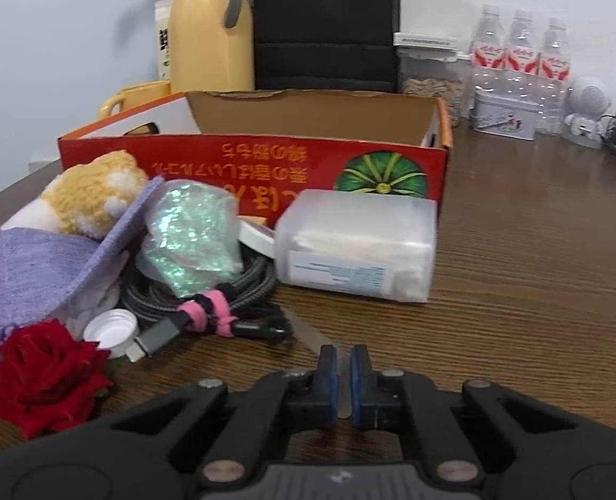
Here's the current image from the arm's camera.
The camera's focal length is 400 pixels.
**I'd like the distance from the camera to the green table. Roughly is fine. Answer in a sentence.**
The camera can't see the green table from here.

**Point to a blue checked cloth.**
I can't answer that: there isn't a blue checked cloth in the photo.

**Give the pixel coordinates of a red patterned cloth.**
I can't find the red patterned cloth in this picture.

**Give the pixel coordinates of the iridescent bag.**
(192, 239)

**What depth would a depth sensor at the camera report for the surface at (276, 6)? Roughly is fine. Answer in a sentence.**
The estimated depth of the surface at (276, 6) from the camera is 24 in.

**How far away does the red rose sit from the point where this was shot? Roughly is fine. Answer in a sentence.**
The distance from the camera to the red rose is 5 in.

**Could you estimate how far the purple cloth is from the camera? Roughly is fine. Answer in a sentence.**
In camera coordinates, the purple cloth has a depth of 7 in.

